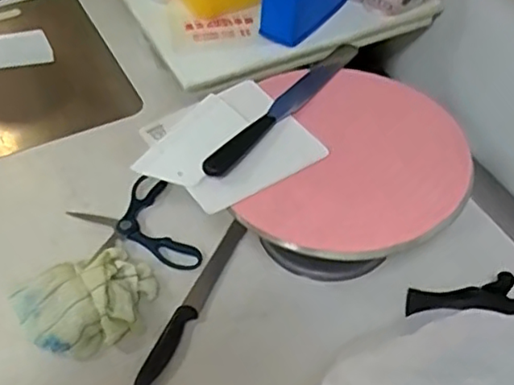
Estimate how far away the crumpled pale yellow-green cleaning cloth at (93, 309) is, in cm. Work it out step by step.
Edge pixels: (26, 336), (150, 267)
True span ≈ 16.9 cm
Apparent span = sqrt((150 - 26)^2 + (336 - 267)^2) = 142 px
Focal length ≈ 630 px
Distance = focal length * true span / apparent span = 630 * 16.9 / 142 = 75.0 cm
